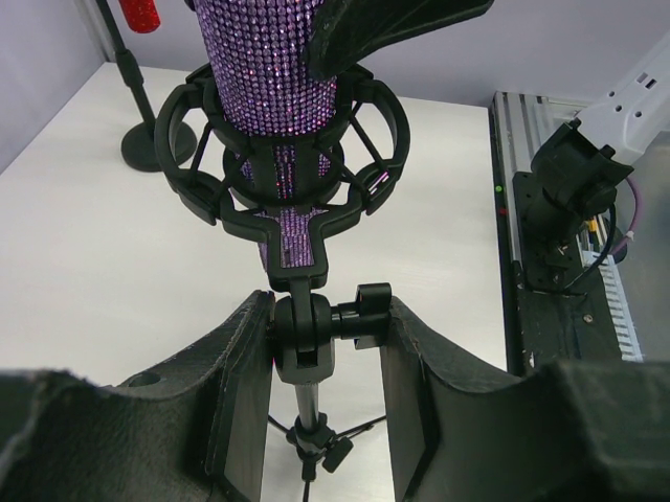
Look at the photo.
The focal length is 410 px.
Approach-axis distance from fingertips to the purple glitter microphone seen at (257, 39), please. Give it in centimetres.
Approximately 3.3 centimetres
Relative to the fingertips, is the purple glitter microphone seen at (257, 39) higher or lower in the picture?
Higher
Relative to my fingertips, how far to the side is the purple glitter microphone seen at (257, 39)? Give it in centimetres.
Left: 1.7 centimetres
